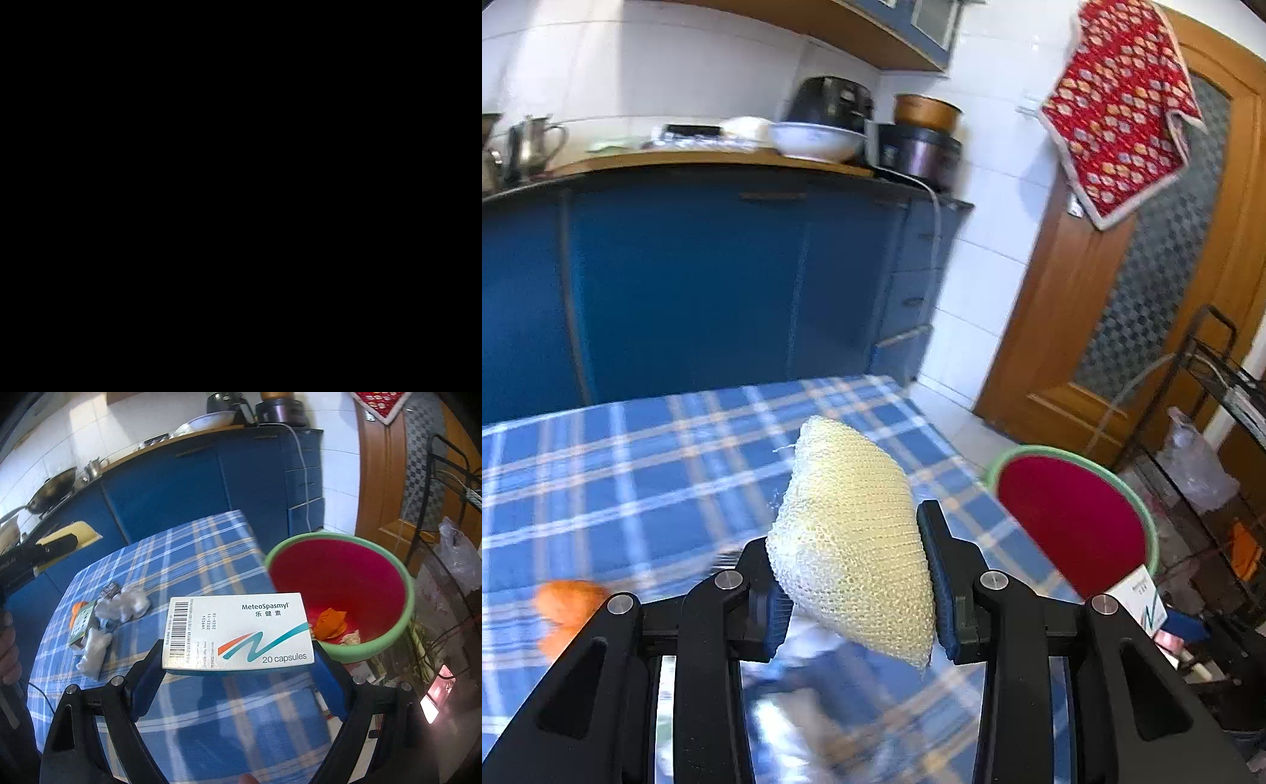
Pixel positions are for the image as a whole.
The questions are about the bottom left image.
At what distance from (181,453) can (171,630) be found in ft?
2.346

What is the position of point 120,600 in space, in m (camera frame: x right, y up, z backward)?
(-0.163, -0.012, -0.216)

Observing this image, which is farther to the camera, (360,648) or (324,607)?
(324,607)

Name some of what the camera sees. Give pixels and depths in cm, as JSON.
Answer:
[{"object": "green packet", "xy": [81, 623], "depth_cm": 21.8}, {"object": "green-rimmed bin", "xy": [388, 642], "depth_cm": 15.8}, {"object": "orange scrap", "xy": [330, 623], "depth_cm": 41.0}, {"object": "white box", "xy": [238, 630], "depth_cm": 10.5}]

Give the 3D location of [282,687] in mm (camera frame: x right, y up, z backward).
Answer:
(37, -81, -139)

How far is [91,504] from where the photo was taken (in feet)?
1.452

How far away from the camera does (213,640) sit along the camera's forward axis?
0.101 m

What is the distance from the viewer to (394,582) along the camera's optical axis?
0.228 m

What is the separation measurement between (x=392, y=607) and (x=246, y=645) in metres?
0.293

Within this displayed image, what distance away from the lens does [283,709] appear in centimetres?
12.5

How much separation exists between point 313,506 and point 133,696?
4.407ft

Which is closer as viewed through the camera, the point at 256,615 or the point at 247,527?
the point at 256,615

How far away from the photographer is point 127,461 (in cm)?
43.5

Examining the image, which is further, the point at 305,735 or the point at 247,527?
the point at 247,527

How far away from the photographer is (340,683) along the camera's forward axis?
0.067 m

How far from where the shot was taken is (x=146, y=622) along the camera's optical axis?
8.97 inches

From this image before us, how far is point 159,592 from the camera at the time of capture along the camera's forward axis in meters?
0.266

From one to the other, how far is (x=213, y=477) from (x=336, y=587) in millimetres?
636
